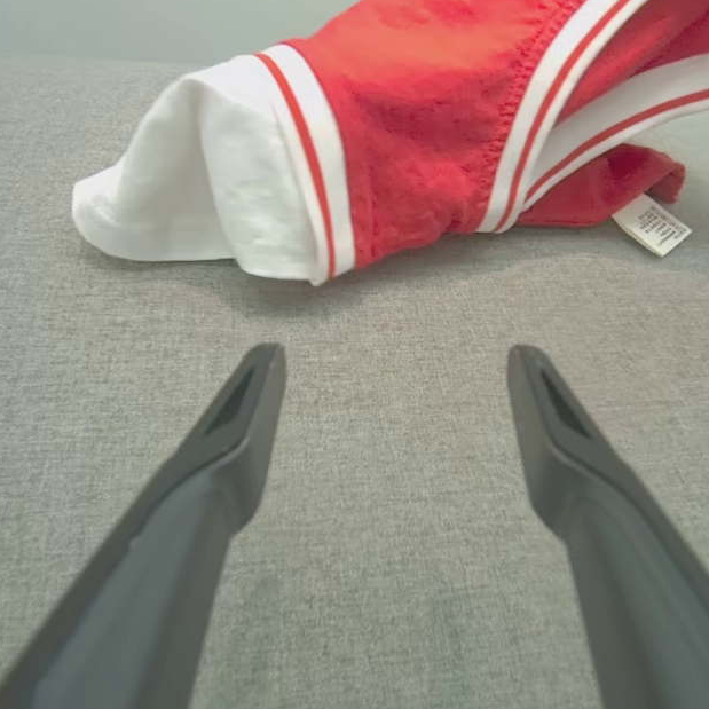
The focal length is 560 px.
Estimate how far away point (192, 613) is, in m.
0.068
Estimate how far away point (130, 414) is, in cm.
17.2
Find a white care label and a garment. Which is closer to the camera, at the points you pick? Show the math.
White care label: pixel (645, 220), depth ≈ 27.3 cm
Garment: pixel (431, 123), depth ≈ 19.5 cm
Compare the depths: 19.5 < 27.3
Closer to the camera: garment
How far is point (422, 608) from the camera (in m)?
0.149
